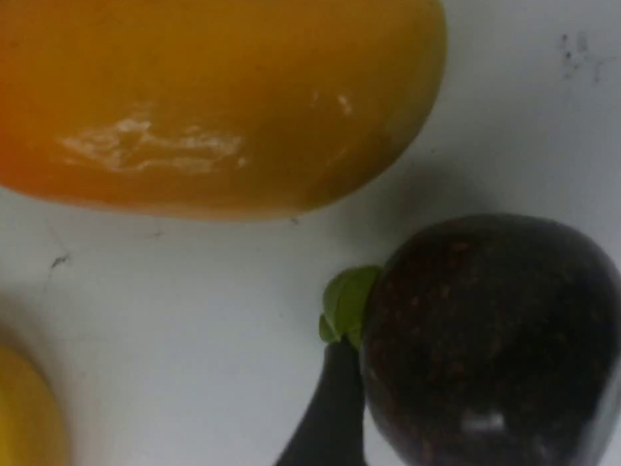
1. How far does the camera sit from the spot at pixel [444, 164] in centimeters?
17.8
2. If I'm looking through this camera, how far away is the spot at pixel [214, 33] in centimeters?
12.6
3. Who is nearer to the camera, the spot at pixel [323, 224] or the spot at pixel [550, 257]?
spot at pixel [550, 257]
4. What's the camera depth reading for the spot at pixel [257, 92] in centimeters?
12.7
